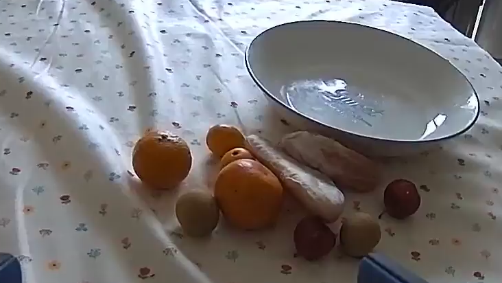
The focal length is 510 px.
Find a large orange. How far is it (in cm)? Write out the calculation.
Location: (245, 187)
Endpoints: (248, 159), (248, 229)
Apparent size = 229 − 159 = 70 px
Physical size ≈ 4.2 cm
Distance = focal length × physical size / apparent size = 510 × 4.2 / 70 = 30.6 cm
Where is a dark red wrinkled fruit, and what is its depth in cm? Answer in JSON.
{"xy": [402, 197], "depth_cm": 32.0}
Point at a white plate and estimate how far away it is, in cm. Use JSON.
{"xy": [375, 88], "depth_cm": 46.0}
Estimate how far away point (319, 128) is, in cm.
35.4
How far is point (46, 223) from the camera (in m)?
0.311
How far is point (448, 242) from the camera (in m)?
0.310
